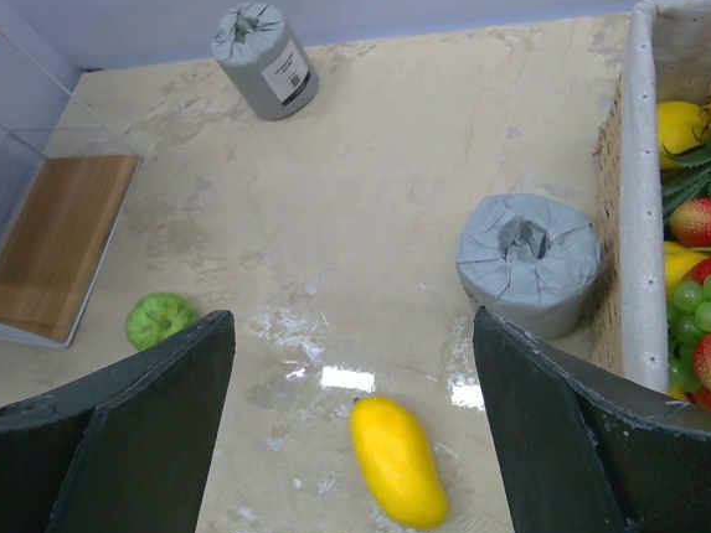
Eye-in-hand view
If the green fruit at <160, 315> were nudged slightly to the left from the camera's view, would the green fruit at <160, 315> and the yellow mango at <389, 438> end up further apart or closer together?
further apart
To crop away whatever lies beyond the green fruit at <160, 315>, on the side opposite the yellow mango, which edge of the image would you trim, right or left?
left
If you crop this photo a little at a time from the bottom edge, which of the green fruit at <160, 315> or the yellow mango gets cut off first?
the yellow mango
